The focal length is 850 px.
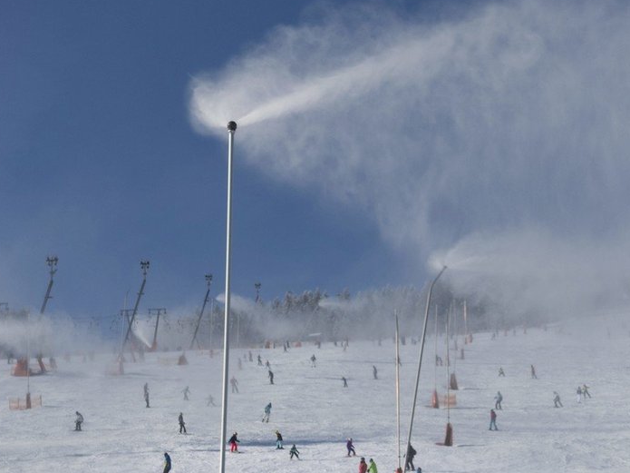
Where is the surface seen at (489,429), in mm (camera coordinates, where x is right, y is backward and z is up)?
(9561, -46999, -10573)

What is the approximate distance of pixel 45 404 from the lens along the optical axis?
178ft

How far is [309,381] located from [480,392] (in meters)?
12.9

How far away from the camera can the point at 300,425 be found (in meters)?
47.8

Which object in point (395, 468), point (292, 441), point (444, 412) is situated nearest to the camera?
point (395, 468)

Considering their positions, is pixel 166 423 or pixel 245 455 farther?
pixel 166 423

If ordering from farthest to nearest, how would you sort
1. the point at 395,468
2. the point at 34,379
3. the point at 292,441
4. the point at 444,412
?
the point at 34,379 > the point at 444,412 > the point at 292,441 > the point at 395,468

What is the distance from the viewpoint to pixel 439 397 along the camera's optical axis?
58746 mm

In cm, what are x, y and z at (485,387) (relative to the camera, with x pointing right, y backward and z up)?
(1273, -6424, -1126)

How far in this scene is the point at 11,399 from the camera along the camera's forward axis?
55.3m

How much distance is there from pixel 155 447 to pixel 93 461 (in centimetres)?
419

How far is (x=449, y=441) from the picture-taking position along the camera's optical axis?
41454 mm

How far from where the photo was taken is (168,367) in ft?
253

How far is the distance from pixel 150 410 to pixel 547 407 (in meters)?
25.7

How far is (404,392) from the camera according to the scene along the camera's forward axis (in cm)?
6086

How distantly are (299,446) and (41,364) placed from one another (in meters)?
35.1

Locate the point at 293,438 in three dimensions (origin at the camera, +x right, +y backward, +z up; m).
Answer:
(-1.13, -44.02, -10.41)

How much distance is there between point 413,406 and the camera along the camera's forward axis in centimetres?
2931

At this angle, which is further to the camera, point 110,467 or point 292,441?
point 292,441

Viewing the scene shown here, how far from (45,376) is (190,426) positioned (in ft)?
82.3

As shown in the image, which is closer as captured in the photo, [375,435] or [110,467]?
[110,467]

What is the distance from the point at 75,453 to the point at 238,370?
34.4 m

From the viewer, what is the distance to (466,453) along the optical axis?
39657mm
